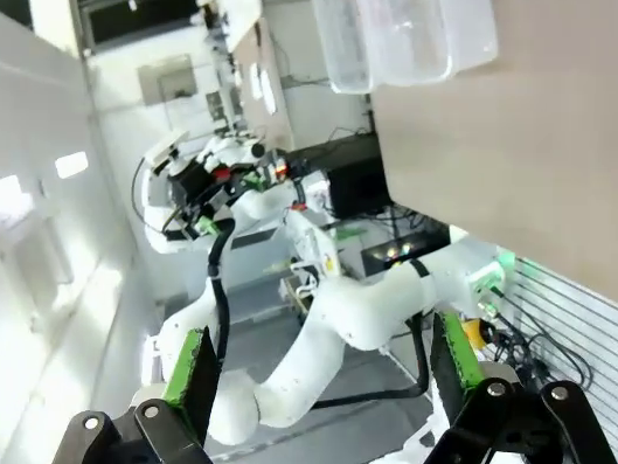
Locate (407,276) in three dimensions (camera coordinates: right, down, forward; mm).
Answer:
(200, 90, 851)

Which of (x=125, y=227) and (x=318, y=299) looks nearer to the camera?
(x=318, y=299)

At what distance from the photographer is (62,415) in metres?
2.06

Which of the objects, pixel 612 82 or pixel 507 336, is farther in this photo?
pixel 507 336

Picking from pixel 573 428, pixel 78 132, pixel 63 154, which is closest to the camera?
pixel 573 428

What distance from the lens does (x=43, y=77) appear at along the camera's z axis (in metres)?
3.14

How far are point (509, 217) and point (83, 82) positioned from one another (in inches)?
196.33

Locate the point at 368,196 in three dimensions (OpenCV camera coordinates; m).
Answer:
(0.281, -0.166, 1.995)

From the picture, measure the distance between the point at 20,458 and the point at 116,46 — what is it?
4.31m

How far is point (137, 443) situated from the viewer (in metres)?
0.10

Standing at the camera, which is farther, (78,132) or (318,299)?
(78,132)

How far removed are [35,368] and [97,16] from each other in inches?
154.18

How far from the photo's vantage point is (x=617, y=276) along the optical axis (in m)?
0.42

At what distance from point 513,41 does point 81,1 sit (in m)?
5.03

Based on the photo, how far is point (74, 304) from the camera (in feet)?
9.17

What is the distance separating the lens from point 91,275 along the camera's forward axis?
330.8 cm

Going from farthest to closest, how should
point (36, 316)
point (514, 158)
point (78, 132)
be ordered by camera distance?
point (78, 132)
point (36, 316)
point (514, 158)

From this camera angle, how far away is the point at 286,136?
2.00 metres

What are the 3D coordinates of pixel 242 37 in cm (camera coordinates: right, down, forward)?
(-38.2, -111.3, 225.4)

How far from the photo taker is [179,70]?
4549mm

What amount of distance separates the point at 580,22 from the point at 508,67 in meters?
0.14

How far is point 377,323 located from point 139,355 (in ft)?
12.23

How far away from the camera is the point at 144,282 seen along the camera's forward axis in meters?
4.89
